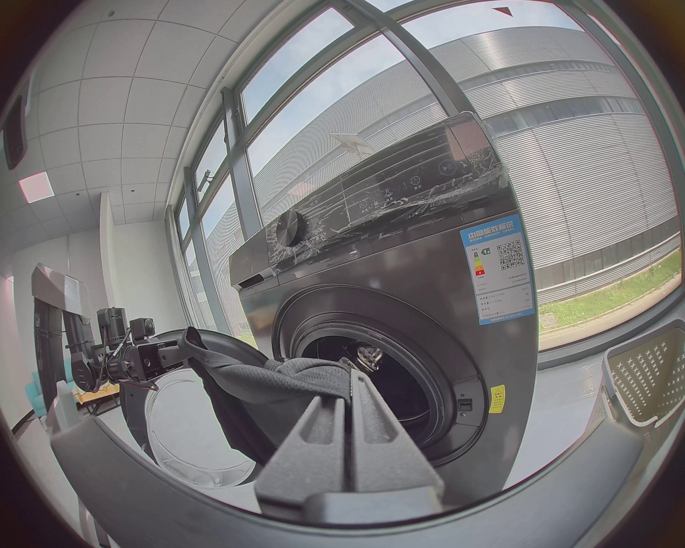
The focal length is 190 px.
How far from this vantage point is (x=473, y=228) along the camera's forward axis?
16.6 centimetres

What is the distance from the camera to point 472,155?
0.145 m

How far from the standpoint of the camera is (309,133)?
101.0 cm

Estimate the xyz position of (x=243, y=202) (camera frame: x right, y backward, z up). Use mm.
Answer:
(-782, -1297, 554)

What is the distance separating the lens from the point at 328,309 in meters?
0.302

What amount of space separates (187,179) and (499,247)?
3385mm

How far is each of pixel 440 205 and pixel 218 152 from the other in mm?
2392

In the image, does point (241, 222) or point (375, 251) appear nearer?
point (375, 251)

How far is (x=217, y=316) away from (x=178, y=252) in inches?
68.36

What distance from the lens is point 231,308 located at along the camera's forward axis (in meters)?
2.009

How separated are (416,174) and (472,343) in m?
0.206

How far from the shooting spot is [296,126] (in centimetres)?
105.4

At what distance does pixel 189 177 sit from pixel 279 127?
2.056 m

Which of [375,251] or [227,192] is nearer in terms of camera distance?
[375,251]

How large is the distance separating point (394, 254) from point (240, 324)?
2.215m

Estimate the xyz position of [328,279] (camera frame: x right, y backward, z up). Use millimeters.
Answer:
(-23, -279, -9)

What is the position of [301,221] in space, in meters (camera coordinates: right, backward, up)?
(-0.064, -0.274, 0.080)

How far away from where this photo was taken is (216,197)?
1.800 m

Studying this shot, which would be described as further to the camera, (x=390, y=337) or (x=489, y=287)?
(x=390, y=337)

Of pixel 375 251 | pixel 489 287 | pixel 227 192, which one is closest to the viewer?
pixel 489 287

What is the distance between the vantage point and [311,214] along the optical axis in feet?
0.889

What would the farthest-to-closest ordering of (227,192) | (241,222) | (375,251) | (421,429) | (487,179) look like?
(227,192), (241,222), (421,429), (375,251), (487,179)

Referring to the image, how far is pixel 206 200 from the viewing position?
6.139 ft
